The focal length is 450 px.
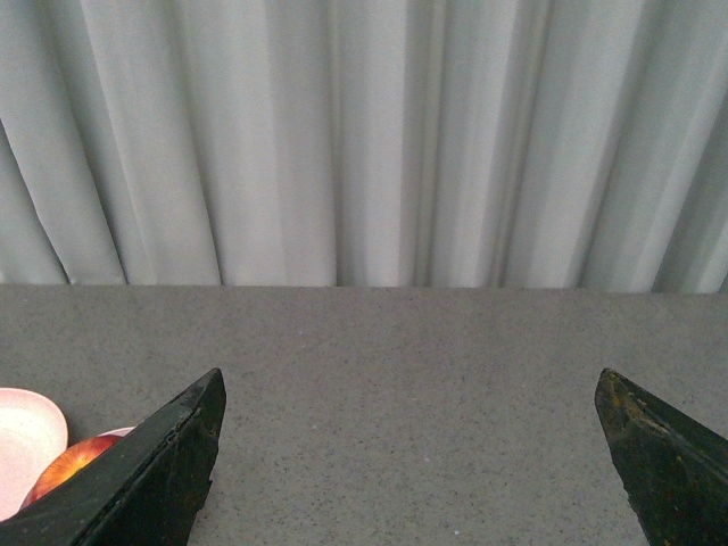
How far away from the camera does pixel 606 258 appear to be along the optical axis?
72.1cm

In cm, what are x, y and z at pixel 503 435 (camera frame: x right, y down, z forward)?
(14.0, 15.8, 45.4)

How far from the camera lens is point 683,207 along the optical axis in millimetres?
672

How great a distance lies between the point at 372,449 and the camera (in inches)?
17.21

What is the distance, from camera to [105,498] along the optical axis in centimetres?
6.3

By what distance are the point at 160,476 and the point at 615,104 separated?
660 mm

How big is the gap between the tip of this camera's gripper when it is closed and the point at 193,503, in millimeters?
48

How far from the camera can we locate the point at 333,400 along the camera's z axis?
490 millimetres

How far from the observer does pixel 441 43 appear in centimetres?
57.0

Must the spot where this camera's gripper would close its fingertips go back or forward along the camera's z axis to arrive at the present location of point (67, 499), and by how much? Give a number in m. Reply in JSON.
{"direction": "back", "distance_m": 0.038}

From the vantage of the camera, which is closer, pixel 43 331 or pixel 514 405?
pixel 514 405

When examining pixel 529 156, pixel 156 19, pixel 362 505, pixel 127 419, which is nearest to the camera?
pixel 362 505

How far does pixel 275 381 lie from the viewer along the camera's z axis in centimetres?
51.5

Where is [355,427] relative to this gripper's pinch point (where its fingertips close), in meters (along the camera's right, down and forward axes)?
(-0.017, 0.129, 0.360)

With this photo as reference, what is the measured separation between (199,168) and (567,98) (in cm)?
50.1

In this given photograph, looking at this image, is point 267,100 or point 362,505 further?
point 267,100

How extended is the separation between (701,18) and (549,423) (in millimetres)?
509

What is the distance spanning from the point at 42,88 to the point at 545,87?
2.059ft

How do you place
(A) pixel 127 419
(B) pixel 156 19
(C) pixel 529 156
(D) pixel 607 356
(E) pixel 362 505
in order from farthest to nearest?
1. (C) pixel 529 156
2. (D) pixel 607 356
3. (B) pixel 156 19
4. (A) pixel 127 419
5. (E) pixel 362 505

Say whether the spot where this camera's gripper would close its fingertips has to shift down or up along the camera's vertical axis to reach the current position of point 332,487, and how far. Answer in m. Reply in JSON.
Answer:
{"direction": "down", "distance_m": 0.164}

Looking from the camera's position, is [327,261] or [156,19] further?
[327,261]

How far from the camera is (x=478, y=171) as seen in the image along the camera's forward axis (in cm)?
62.8

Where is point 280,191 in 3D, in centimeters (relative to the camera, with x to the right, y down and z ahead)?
(-11.4, -11.7, 61.2)

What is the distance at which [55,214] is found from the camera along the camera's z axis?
23.65 inches

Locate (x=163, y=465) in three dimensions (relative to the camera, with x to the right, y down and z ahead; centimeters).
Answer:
(-3.3, 3.1, 7.4)

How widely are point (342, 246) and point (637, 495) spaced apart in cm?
63.5

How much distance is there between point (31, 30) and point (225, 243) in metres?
0.330
